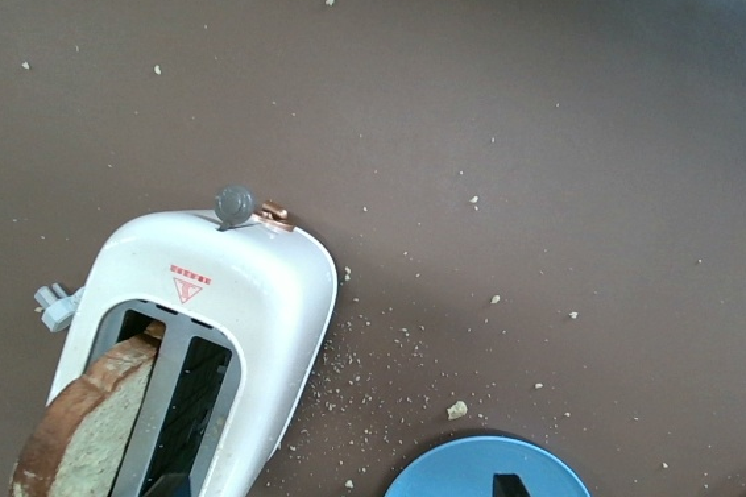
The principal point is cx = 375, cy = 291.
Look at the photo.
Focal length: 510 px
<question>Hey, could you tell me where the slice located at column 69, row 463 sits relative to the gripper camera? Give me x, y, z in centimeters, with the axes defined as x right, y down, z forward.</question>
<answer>(-14.8, 8.3, 24.4)</answer>
